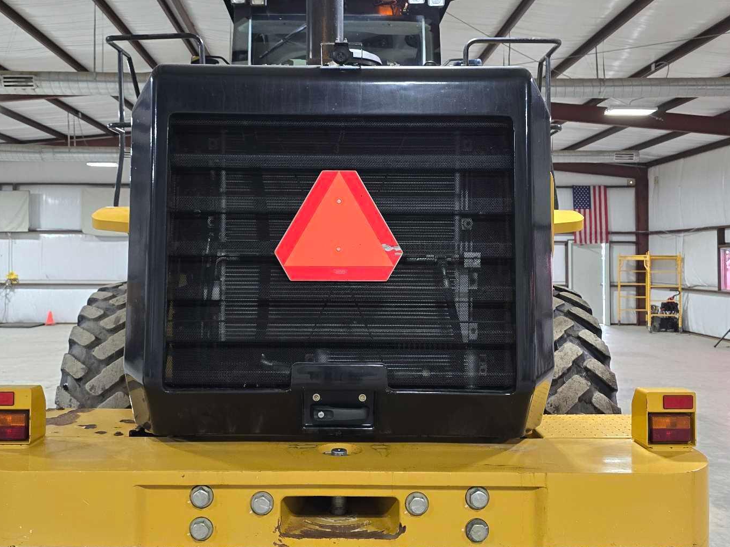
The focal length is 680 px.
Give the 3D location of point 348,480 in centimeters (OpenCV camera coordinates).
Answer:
(-6, 70, 232)

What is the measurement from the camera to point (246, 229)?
251 centimetres

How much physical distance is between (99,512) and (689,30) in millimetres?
10955

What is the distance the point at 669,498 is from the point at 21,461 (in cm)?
221

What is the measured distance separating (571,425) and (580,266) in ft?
65.5

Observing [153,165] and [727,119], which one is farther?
[727,119]

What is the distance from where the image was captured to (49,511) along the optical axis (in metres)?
2.27

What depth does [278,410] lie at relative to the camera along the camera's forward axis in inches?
100.0

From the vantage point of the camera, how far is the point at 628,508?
7.64 ft

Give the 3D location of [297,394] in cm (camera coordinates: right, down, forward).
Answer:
(-25, 45, 252)

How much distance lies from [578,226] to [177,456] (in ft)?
7.83

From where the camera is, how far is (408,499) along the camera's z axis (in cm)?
232

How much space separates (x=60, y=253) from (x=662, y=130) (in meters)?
17.6

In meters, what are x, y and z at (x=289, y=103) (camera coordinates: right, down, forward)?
(-0.28, -0.62, 2.45)

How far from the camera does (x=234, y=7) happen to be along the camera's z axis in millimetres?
4102

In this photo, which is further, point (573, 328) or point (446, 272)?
point (573, 328)

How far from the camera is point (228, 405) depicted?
99.8 inches

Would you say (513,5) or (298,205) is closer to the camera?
(298,205)

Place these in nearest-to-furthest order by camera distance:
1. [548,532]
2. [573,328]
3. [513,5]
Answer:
[548,532], [573,328], [513,5]

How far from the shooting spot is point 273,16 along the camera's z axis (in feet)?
13.7

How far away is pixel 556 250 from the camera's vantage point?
21838mm

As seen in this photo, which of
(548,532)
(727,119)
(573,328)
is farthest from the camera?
(727,119)

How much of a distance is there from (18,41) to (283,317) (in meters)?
11.3
